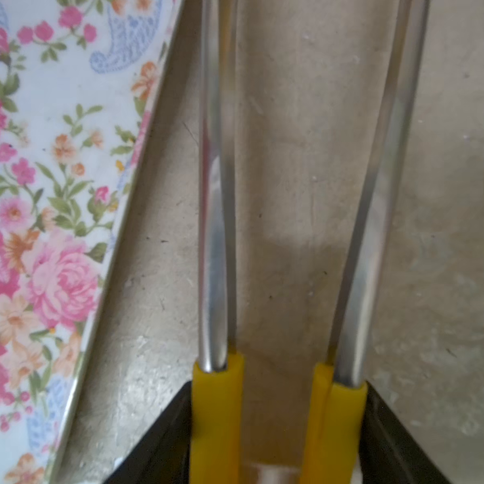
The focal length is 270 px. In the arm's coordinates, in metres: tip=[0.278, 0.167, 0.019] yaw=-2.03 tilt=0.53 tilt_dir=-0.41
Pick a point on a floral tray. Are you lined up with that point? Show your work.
Floral tray: pixel (24, 84)
Spot straight below the gripper: (276, 382)
Offset right in the image ≈ -0.101 m
Offset up in the image ≈ 0.108 m
Image right, in the arm's axes = (cos(yaw), sin(yaw)) = (cos(-2.03), sin(-2.03)) = (-0.443, -0.896)
Image up, in the arm's axes = (-sin(yaw), cos(yaw)) = (0.896, -0.443)
Move = offset right × image right + offset up × image up = -0.101 × (-0.443, -0.896) + 0.108 × (0.896, -0.443) = (0.142, 0.043) m
New position = tip + move = (0.278, 0.167) + (0.142, 0.043) = (0.420, 0.210) m
Length of the move = √(0.142² + 0.043²) = 0.148 m
Lined up (within 0.02 m)? 0.148 ≥ 0.02, so no
